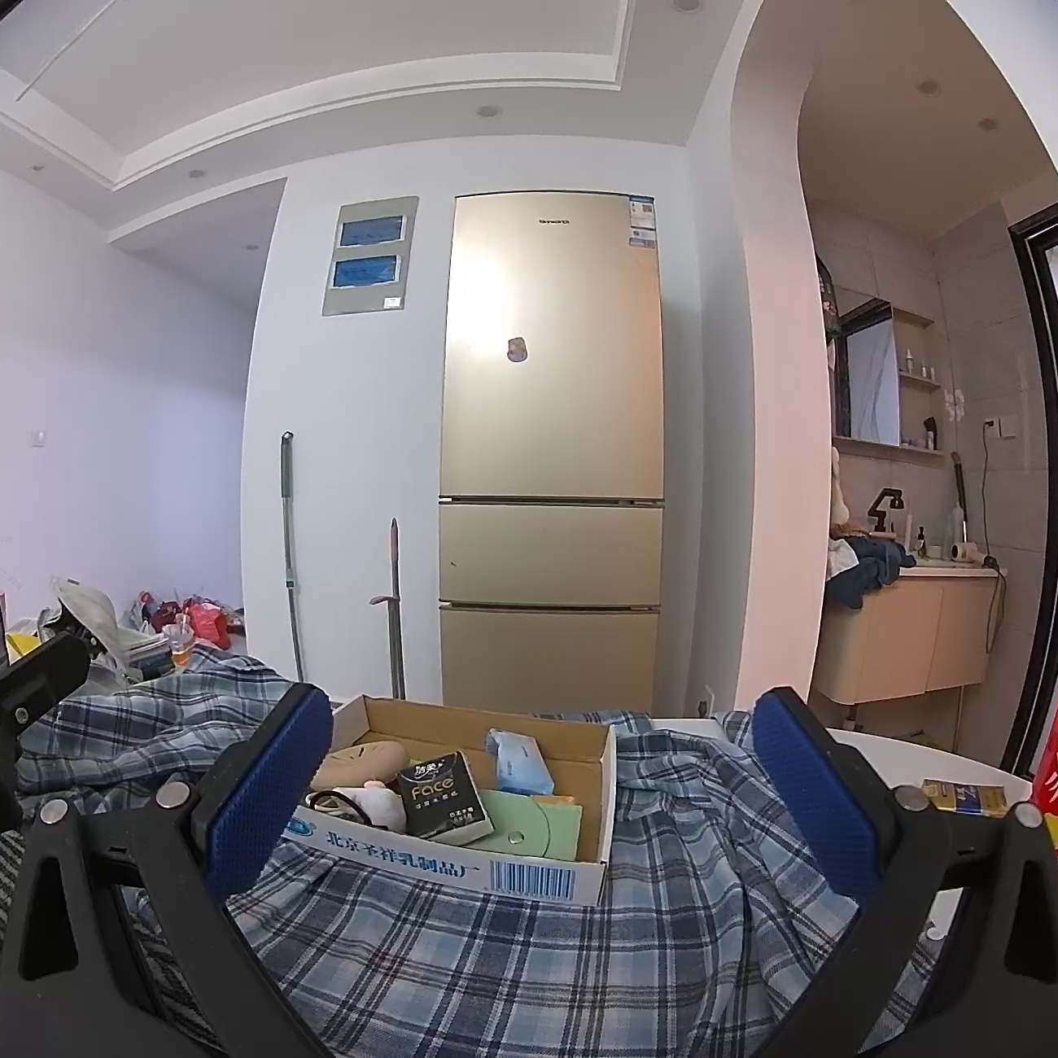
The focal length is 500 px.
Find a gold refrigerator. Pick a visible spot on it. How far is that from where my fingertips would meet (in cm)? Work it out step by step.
Where the fingertips would meet: pixel (542, 681), depth ≈ 12.9 cm
Gold refrigerator: pixel (551, 427), depth ≈ 112.0 cm
Ahead = object depth − fingertip depth = 112.0 − 12.9 = 99.1 cm
Right of the fingertips ≈ 2.9 cm
Down from the fingertips ≈ -30.1 cm
Total distance = √(ahead² + right² + down²) = √(99.1² + 2.9² + (-30.1)²) = 103.6 cm
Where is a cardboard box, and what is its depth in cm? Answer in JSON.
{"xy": [579, 754], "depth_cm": 41.2}
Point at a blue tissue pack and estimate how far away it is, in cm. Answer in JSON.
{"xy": [520, 766], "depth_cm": 35.1}
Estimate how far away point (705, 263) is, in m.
1.47
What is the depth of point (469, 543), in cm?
115.0
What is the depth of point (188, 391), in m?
2.63
